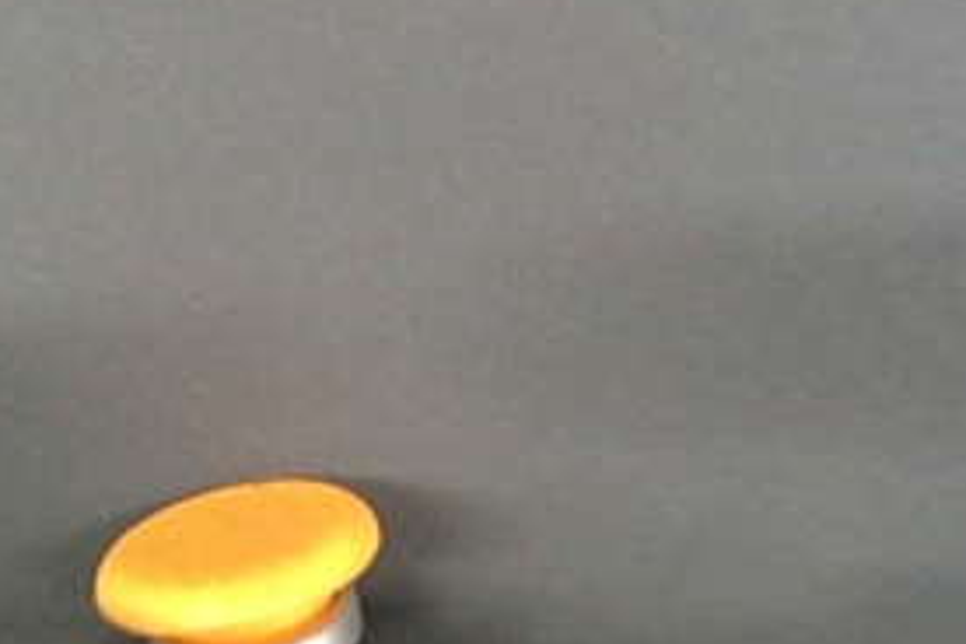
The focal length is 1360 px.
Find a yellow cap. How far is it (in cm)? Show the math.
Location: (229, 572)
Opposite edges: (104, 614), (376, 523)
Size in pixels = sqrt((376 - 104)^2 + (614 - 523)^2) = 287 px
Actual size ≈ 3.9 cm
Depth = focal length * actual size / size in pixels = 1360 * 3.9 / 287 = 18.5 cm
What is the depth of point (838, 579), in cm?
20.6
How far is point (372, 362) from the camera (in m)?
0.202
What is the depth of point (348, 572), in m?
0.182
